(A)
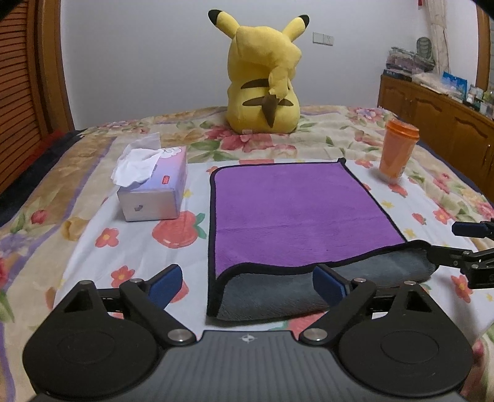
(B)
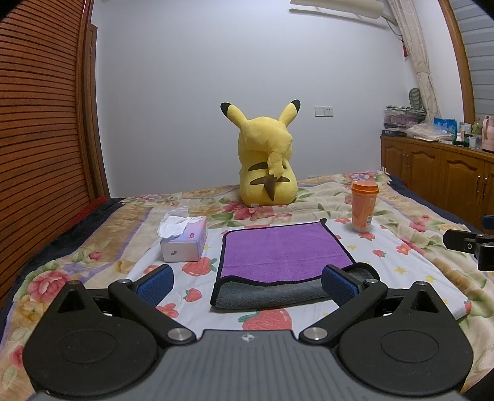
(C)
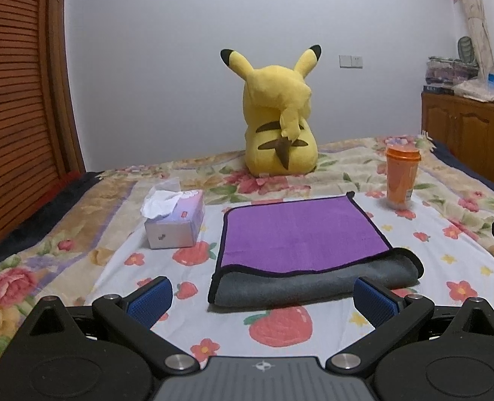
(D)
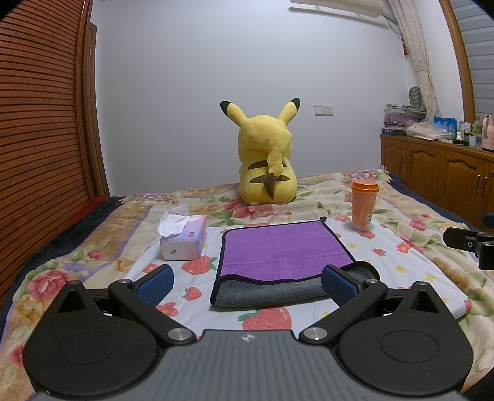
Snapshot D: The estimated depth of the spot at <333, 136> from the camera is 1828 millimeters.
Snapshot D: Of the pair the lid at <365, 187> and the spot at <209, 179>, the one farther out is the spot at <209, 179>.
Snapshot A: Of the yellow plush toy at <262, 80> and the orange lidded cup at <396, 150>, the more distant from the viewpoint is the yellow plush toy.
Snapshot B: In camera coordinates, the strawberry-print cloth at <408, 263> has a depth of 419 millimeters.
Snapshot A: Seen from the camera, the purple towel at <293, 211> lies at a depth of 351 millimeters.
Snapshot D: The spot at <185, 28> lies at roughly 1401 millimeters from the camera.
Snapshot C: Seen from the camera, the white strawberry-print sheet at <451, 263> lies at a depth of 366 millimeters.
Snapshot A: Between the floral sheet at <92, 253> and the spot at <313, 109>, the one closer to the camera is the floral sheet at <92, 253>.
